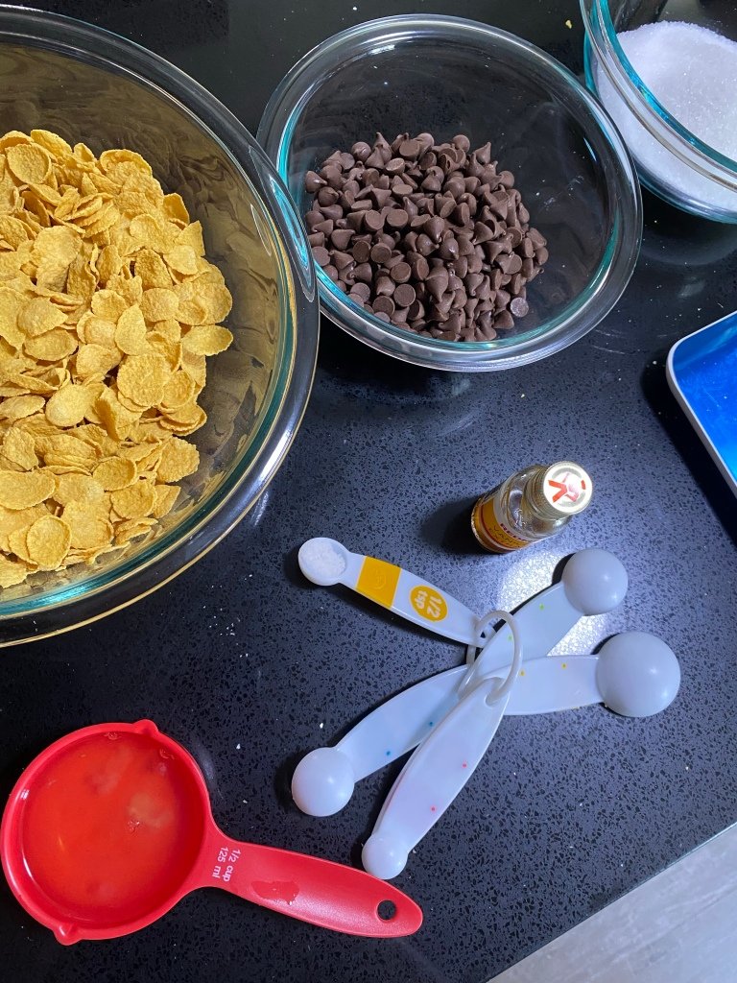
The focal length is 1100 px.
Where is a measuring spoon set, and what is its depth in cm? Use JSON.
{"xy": [472, 687], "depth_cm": 45.8}
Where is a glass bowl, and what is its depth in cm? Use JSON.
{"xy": [523, 142], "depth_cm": 52.3}
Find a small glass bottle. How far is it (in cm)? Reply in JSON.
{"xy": [531, 505], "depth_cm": 43.6}
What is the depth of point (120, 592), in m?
0.406
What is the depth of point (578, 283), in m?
0.497
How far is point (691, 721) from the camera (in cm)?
48.8
